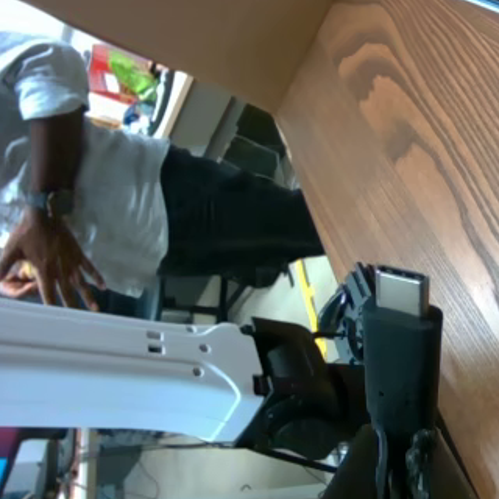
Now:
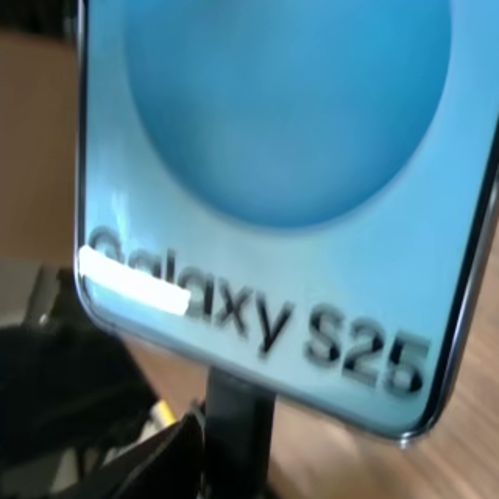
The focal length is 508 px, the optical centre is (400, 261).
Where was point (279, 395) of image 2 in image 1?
moved
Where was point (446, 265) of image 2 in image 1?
moved
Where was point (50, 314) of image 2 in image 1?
[225, 154]
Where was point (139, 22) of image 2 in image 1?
out of view
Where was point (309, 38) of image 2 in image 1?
out of view
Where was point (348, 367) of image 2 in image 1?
moved
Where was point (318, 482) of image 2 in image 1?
[464, 369]
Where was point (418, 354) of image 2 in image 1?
moved
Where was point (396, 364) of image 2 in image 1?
moved
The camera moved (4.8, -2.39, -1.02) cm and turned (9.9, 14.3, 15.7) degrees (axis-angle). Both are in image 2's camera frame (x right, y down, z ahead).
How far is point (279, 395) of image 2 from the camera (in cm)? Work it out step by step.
Match in image 1: it moved, so can't triangulate
Depth by eye ≈ 7.7 cm
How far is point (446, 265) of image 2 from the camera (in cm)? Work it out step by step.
Match in image 1: it moved, so can't triangulate
Depth by eye ≈ 6.5 cm
